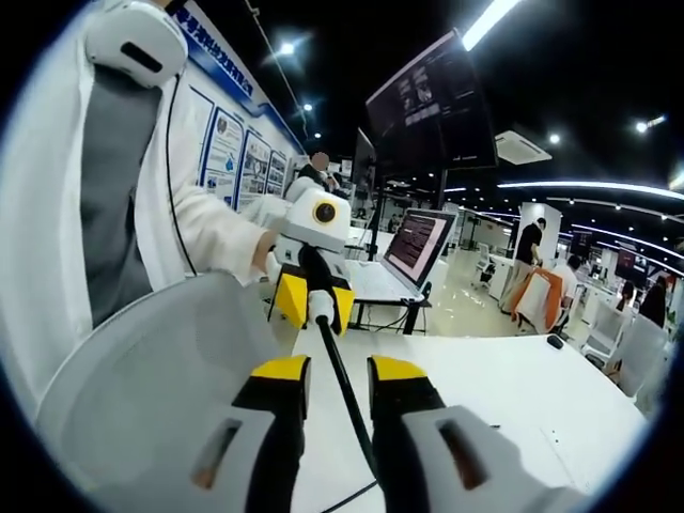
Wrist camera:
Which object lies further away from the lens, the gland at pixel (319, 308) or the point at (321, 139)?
the point at (321, 139)
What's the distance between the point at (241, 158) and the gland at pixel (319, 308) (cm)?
273.7 cm
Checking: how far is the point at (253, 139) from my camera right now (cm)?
249.1 cm
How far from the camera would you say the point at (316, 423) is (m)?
0.304 m
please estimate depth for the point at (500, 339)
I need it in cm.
64.5 cm
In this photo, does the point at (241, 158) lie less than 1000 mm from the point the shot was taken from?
no
